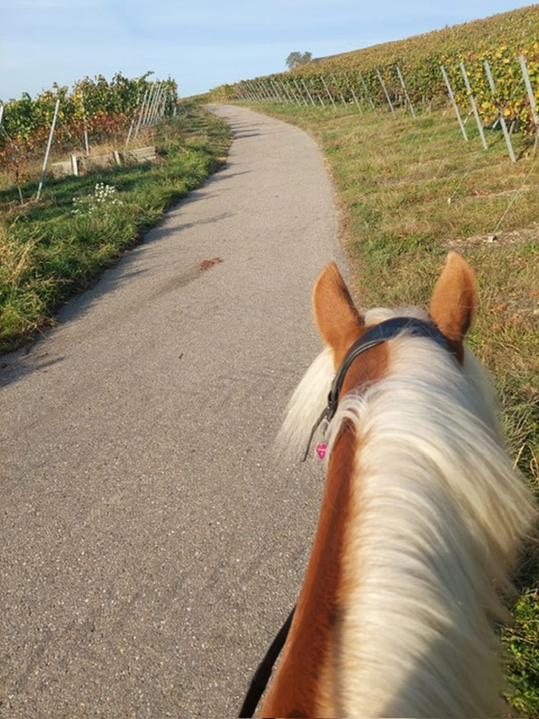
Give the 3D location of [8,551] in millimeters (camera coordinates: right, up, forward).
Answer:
(-1387, -1021, 3008)

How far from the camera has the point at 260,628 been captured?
7.77ft

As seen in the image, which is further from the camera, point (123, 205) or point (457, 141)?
point (457, 141)

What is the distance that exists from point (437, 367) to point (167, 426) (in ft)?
9.77

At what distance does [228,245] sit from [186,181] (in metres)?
4.70

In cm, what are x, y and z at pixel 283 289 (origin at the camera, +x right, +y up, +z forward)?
(16, 78, 630)

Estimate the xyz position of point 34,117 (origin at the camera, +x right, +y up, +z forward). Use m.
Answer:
(-7.43, 7.65, 17.89)

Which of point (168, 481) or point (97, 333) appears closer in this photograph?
point (168, 481)

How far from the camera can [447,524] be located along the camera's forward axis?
96 cm

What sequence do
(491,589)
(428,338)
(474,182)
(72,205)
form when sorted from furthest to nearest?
(72,205) > (474,182) > (428,338) > (491,589)

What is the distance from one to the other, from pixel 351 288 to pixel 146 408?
2.47 meters

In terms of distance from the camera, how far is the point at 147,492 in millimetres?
3316

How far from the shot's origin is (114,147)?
16422 millimetres

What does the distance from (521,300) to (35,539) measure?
3978 millimetres

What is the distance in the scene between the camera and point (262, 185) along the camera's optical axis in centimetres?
1198

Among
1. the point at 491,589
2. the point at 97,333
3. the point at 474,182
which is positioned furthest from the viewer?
the point at 474,182

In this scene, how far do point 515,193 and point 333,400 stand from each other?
749 cm

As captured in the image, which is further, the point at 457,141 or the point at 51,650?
the point at 457,141

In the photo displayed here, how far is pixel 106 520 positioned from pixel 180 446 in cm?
74

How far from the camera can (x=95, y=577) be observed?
2758 millimetres

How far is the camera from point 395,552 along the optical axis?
2.90ft

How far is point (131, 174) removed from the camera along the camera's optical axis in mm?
13000

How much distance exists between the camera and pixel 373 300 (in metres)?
5.17
